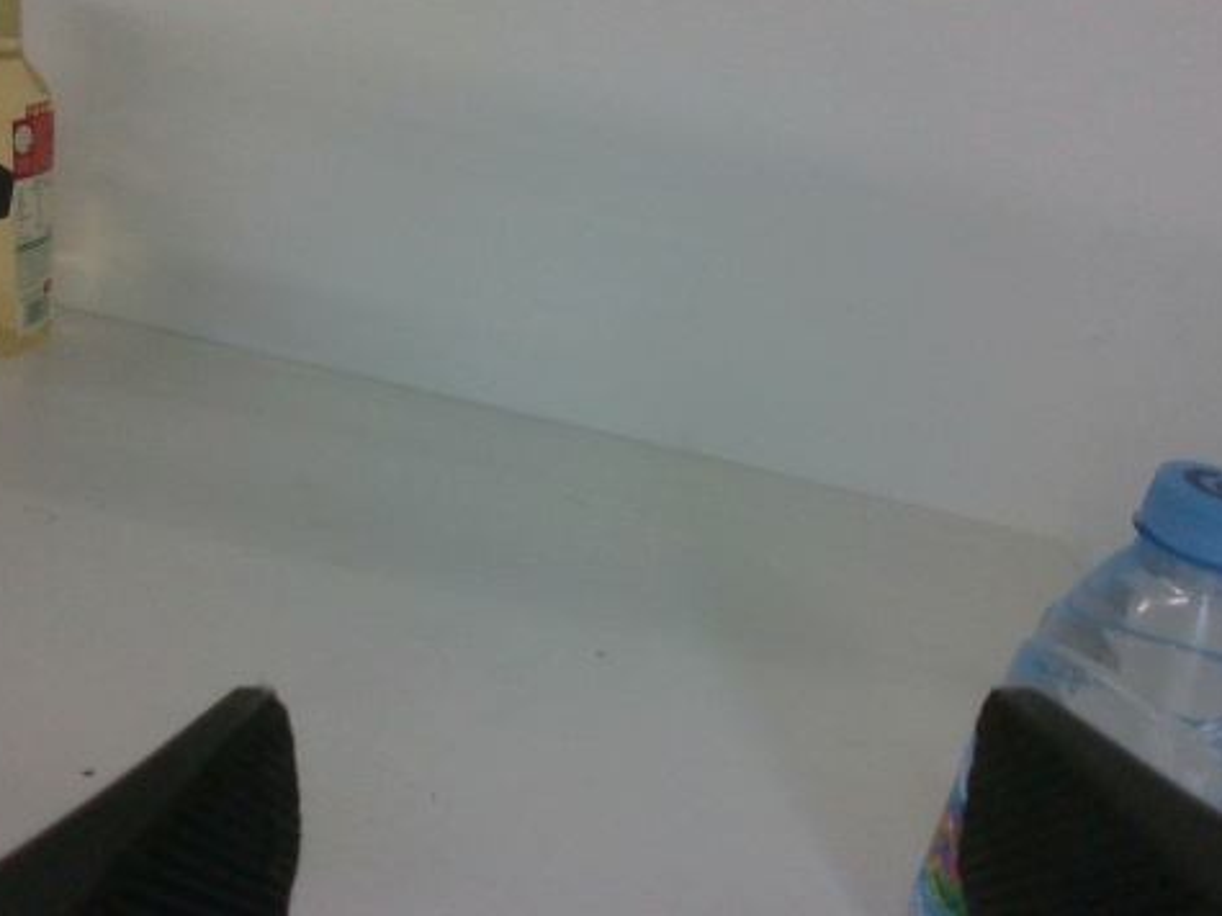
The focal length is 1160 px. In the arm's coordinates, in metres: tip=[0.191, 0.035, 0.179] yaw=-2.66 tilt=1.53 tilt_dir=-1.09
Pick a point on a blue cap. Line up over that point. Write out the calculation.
Blue cap: at (1215, 515)
Spot straight below the gripper: below the picture
Error right in the picture ≈ 0.136 m
Error up in the picture ≈ 0.132 m
Picture right, in the arm's axes = (cos(yaw), sin(yaw)) = (cos(-2.66), sin(-2.66)) = (-0.886, -0.463)
Picture up, in the arm's axes = (-sin(yaw), cos(yaw)) = (0.463, -0.886)
Move = error right × picture right + error up × picture up = 0.136 × (-0.886, -0.463) + 0.132 × (0.463, -0.886) = (-0.059, -0.180) m
Goal = tip + move = (0.191, 0.035) + (-0.059, -0.180) = (0.132, -0.145) m
Length of the move = √((-0.059)² + (-0.180)²) = 0.189 m
Lined up already (within 0.02 m)? 0.189 ≥ 0.02, so no
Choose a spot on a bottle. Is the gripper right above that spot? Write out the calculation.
Bottle: at (1140, 647)
Spot straight below the gripper: below the picture
Error right in the picture ≈ 0.135 m
Error up in the picture ≈ 0.137 m
Picture right, in the arm's axes = (cos(yaw), sin(yaw)) = (cos(-2.66), sin(-2.66)) = (-0.886, -0.463)
Picture up, in the arm's axes = (-sin(yaw), cos(yaw)) = (0.463, -0.886)
Move = error right × picture right + error up × picture up = 0.135 × (-0.886, -0.463) + 0.137 × (0.463, -0.886) = (-0.056, -0.184) m
Goal = tip + move = (0.191, 0.035) + (-0.056, -0.184) = (0.135, -0.149) m
Length of the move = √((-0.056)² + (-0.184)²) = 0.192 m
Lined up (within 0.02 m)? 0.192 ≥ 0.02, so no
